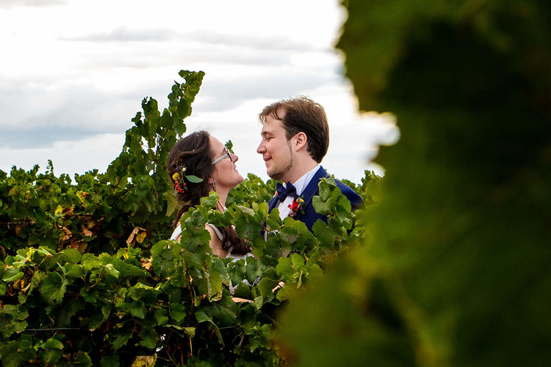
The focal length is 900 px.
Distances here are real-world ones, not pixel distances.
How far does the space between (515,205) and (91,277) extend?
4.31m

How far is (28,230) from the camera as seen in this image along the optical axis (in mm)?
8815

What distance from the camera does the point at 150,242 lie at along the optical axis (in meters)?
9.24

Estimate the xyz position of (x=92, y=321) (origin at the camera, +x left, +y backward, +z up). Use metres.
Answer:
(0.95, -4.66, -0.72)

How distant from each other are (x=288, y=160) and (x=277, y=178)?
206 mm

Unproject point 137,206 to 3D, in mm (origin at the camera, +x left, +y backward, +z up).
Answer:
(1430, -9259, -241)

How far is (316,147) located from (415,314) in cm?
817

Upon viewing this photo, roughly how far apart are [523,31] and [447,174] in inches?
3.7

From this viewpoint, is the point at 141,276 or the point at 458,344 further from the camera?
the point at 141,276

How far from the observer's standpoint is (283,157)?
8400 mm

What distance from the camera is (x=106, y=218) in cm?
951

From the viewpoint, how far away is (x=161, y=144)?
943 cm

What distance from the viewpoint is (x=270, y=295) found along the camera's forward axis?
4.61m

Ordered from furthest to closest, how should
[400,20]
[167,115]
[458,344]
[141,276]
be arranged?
[167,115]
[141,276]
[400,20]
[458,344]

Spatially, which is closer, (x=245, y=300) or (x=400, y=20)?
(x=400, y=20)

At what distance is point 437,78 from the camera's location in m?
0.54

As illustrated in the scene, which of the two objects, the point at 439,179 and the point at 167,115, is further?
the point at 167,115

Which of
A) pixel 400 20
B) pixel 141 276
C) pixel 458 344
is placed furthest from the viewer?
pixel 141 276

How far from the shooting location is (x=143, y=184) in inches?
362

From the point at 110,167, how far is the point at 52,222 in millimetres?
1094

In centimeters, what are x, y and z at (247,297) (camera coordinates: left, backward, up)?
(15, -479, -61)

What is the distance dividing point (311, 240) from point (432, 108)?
4344 mm

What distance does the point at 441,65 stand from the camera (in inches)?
21.1
